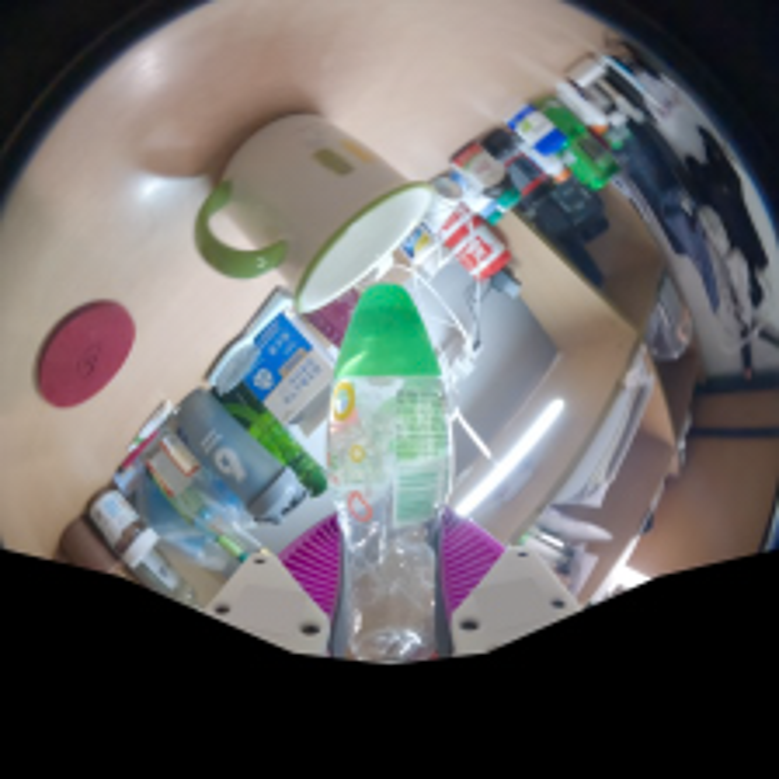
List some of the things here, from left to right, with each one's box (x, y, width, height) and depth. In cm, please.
clear plastic bag: [136, 473, 104, 104], 37.6 cm
clear plastic bag: [146, 431, 115, 129], 35.3 cm
gray bottle: [177, 390, 129, 132], 36.5 cm
white mug with green handle: [195, 115, 236, 198], 10.5 cm
green bottle: [216, 383, 111, 114], 46.1 cm
blue and white box: [243, 313, 87, 111], 42.4 cm
red and white container: [438, 205, 73, 73], 52.6 cm

